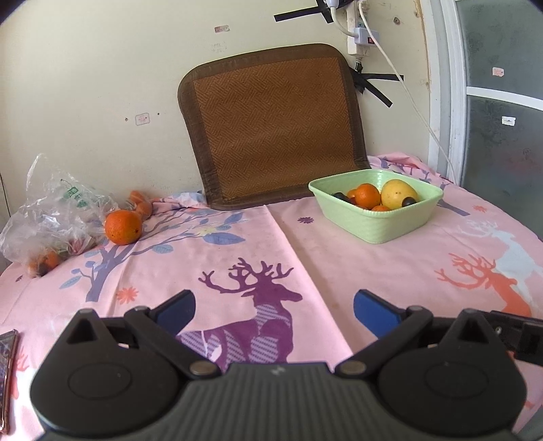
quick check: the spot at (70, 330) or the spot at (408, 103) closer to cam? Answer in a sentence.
Of the spot at (70, 330) and the spot at (408, 103), the lower depth value goes to the spot at (70, 330).

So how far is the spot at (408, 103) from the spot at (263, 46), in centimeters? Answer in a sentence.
A string stretched from the spot at (408, 103) to the spot at (263, 46) would measure 41.1cm.

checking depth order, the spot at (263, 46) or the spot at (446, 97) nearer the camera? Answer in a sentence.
Between the spot at (263, 46) and the spot at (446, 97), the one closer to the camera is the spot at (263, 46).

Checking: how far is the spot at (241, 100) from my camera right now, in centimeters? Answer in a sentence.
Relative to the camera, the spot at (241, 100) sits at a depth of 47.6cm.

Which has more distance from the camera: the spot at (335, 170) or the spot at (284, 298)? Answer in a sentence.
Ranking the spot at (284, 298) and the spot at (335, 170) by depth, the farther comes out as the spot at (335, 170).

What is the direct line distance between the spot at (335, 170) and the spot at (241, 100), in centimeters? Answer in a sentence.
Between the spot at (335, 170) and the spot at (241, 100), the distance is 26.8cm.

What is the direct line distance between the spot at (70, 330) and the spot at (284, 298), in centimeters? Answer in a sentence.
As the crow flies, the spot at (70, 330) to the spot at (284, 298) is 20.6cm.

